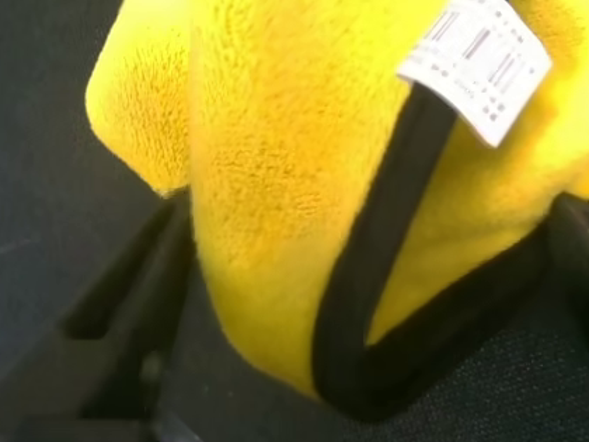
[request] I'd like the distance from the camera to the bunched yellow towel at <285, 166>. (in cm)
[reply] Its depth is about 8.4 cm.
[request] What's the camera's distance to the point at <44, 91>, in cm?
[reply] Approximately 20.5 cm.
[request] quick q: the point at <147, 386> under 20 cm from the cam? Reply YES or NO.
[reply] YES
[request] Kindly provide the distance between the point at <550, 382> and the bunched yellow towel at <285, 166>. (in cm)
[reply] That's roughly 10.3 cm.
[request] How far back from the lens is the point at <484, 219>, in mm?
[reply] The camera is 108 mm from the point at <484, 219>.
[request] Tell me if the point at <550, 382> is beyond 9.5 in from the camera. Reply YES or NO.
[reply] NO
